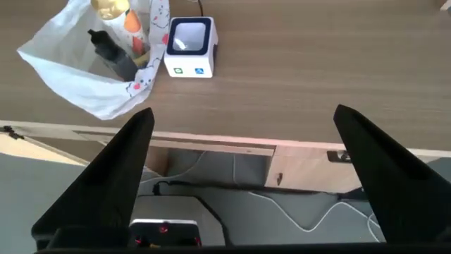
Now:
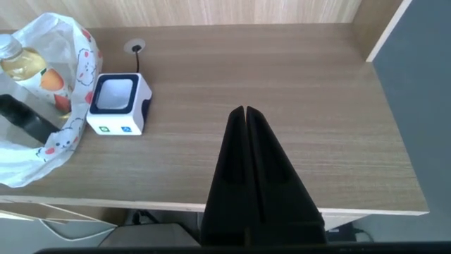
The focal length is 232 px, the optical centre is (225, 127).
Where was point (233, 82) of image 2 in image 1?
[297, 30]
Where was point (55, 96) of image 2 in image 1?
[133, 38]
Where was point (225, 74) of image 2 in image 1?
[289, 22]
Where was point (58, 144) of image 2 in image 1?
[142, 81]
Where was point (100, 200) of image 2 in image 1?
[180, 133]
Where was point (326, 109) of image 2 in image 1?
[395, 57]
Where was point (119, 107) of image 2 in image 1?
[194, 49]
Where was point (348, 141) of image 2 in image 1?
[418, 88]
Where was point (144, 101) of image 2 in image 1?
[214, 45]
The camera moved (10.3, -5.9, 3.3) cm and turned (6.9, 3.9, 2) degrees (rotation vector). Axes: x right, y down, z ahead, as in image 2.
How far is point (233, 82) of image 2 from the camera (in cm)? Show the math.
Match in image 1: (297, 30)
Lens distortion: small
With the camera's turn undone = (297, 30) rotated by (-6.9, -3.9, -2) degrees = (275, 61)
Shift in x = 275 − 233 = 42 px
Pixels from centre = 275 − 225 = 50 px
Depth = (focal length × move right − pixels from centre × move ahead) / shift = (232 × 10.3 − 50 × 3.3) / 42 = (2389.6 − 165) / 42 = 2224.6 / 42 = 53.0 cm
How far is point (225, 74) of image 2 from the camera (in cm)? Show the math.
Match in image 1: (289, 22)
Lens distortion: small
With the camera's turn undone = (289, 22) rotated by (-6.9, -3.9, -2) degrees = (267, 54)
Shift in x = 267 − 225 = 42 px
Pixels from centre = 267 − 225 = 42 px
Depth = (focal length × move right − pixels from centre × move ahead) / shift = (232 × 10.3 − 42 × 3.3) / 42 = (2389.6 − 138.6) / 42 = 2251 / 42 = 53.6 cm
